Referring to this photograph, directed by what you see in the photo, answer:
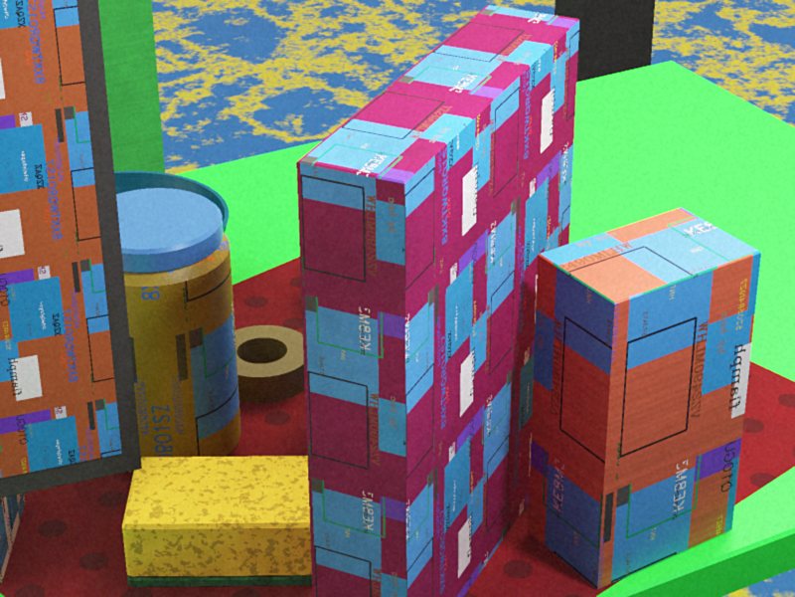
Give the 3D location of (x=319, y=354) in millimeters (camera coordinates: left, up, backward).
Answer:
(35, -26, -809)

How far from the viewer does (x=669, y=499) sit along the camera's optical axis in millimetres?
941

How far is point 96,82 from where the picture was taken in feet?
2.483

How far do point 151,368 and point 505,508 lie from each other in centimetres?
21.0

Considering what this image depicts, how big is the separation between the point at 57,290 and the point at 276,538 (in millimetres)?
205

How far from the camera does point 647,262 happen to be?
2.917ft

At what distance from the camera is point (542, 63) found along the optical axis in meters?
0.874

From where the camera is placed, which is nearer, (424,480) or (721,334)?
(424,480)

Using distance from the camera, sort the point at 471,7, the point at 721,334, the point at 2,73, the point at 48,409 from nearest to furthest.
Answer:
the point at 2,73
the point at 48,409
the point at 721,334
the point at 471,7

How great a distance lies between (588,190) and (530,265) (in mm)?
449

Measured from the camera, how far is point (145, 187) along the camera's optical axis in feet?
4.193

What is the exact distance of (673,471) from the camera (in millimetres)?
933

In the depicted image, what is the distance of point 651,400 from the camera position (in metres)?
0.899

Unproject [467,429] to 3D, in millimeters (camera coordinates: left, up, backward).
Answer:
(-35, -65, -884)

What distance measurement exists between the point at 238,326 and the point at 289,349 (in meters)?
0.075

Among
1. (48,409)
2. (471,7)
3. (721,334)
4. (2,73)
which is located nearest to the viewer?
(2,73)

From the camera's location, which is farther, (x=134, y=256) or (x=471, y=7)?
(x=471, y=7)

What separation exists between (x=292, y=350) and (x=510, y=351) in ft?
0.764

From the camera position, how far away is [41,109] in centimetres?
75.3

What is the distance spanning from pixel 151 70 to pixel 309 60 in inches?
33.71

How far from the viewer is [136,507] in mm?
937

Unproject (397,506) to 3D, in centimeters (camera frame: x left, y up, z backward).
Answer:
(0.0, -9.7, -83.0)
